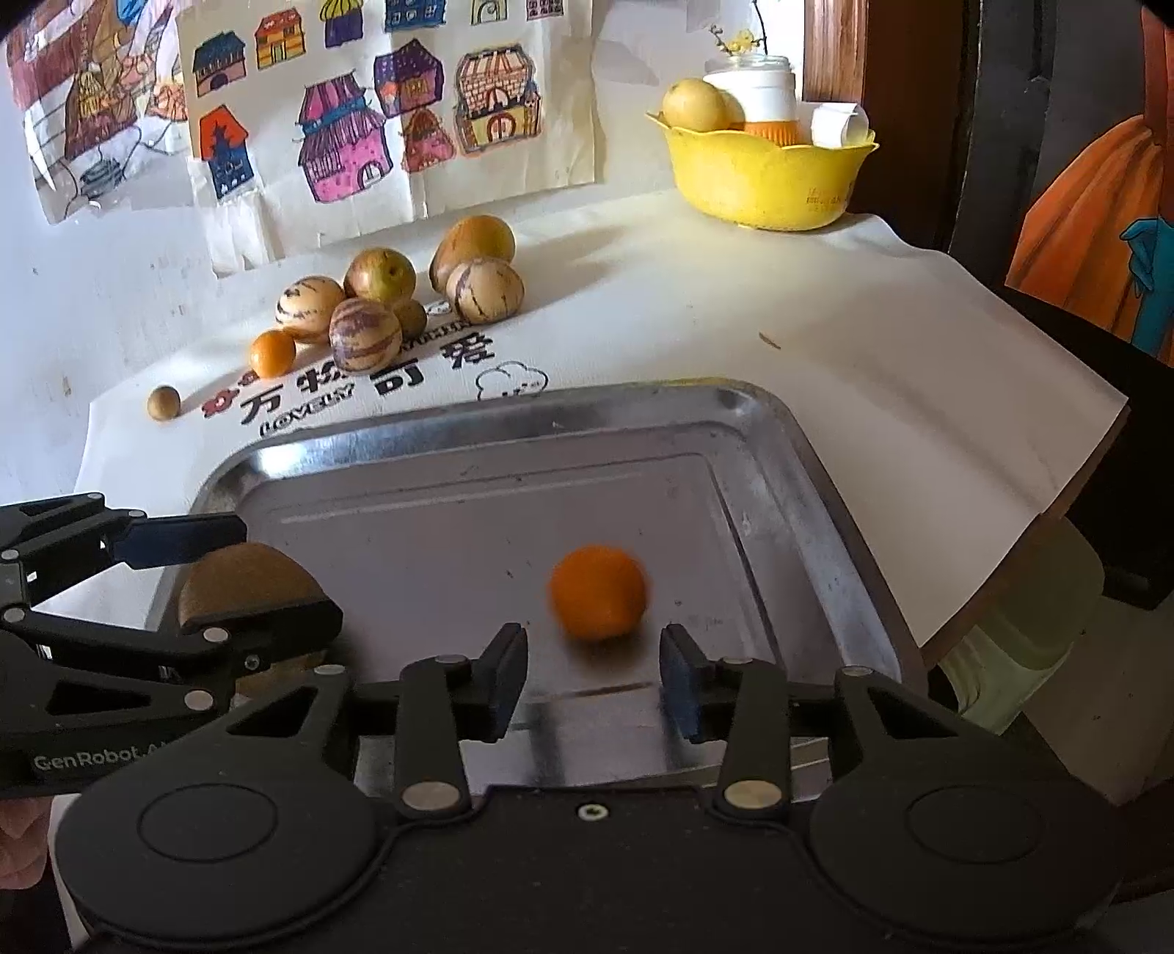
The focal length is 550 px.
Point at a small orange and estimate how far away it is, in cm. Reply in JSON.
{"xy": [599, 590], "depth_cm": 17.5}
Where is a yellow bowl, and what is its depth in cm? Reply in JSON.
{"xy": [763, 175], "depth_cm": 37.2}
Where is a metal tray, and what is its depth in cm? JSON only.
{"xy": [770, 439], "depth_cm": 24.5}
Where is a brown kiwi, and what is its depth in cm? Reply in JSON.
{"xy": [246, 580], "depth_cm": 16.1}
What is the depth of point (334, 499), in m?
0.251
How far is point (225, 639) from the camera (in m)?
0.115
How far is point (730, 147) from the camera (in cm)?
35.7
